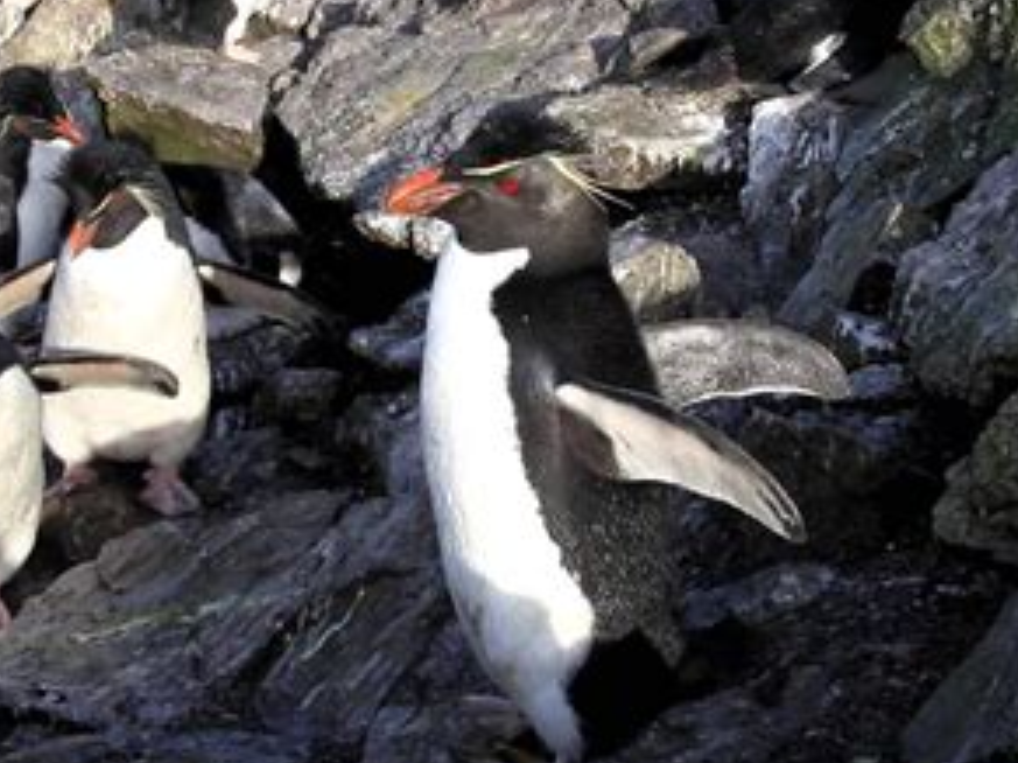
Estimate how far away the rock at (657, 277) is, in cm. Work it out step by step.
Edges: (613, 275), (702, 275)
True size ≈ 22.5 cm
Apparent size = 702 - 613 = 89 px
Focal length ≈ 2330 px
Distance = focal length × true size / apparent size = 2330 × 22.5 / 89 = 589.0 cm
